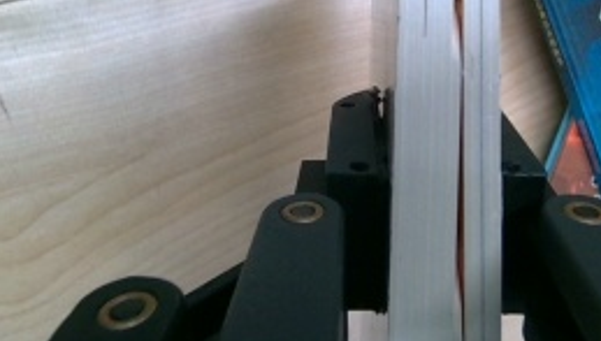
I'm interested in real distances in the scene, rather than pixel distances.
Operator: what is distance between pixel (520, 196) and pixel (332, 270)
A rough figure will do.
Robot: around 4 cm
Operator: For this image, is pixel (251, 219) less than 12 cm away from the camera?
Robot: no
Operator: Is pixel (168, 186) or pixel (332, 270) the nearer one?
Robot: pixel (332, 270)
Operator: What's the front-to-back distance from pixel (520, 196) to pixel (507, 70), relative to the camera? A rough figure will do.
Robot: around 17 cm
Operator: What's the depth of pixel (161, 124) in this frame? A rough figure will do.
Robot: around 22 cm
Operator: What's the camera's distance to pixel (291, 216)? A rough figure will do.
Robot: around 8 cm
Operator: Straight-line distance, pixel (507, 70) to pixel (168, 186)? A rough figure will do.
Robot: around 18 cm
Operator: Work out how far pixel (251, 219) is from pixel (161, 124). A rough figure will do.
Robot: around 6 cm
